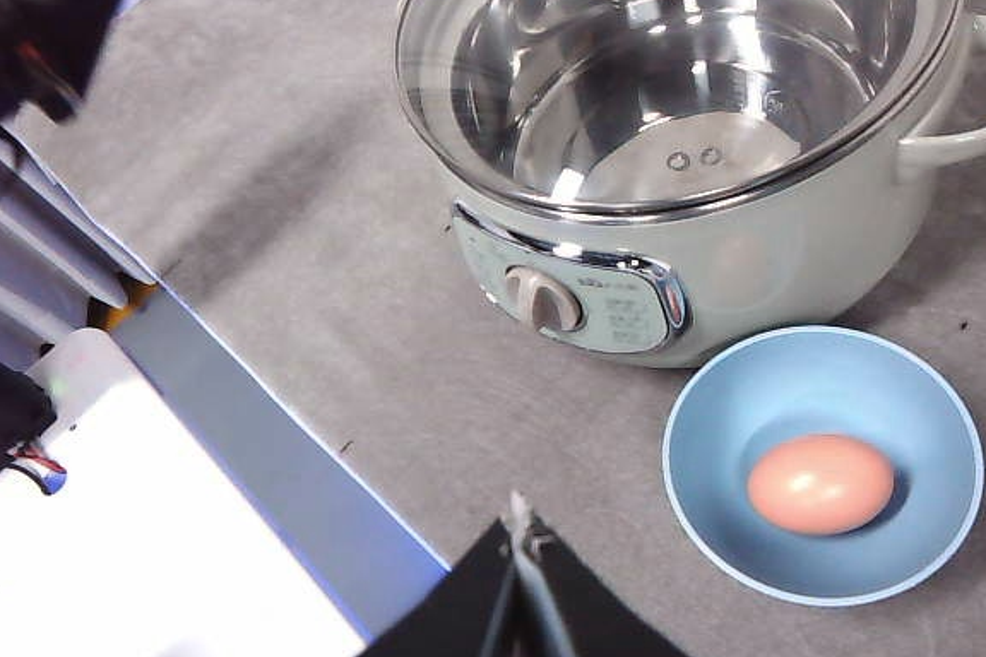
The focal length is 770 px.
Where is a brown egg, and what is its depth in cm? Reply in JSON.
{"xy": [819, 481], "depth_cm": 32.5}
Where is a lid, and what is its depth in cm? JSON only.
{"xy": [678, 81], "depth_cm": 44.0}
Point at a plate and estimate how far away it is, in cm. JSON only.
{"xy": [824, 368], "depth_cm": 35.1}
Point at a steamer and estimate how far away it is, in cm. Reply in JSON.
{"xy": [781, 235], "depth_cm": 30.2}
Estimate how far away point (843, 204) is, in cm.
30.1
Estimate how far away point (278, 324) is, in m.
0.503
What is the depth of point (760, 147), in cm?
43.3
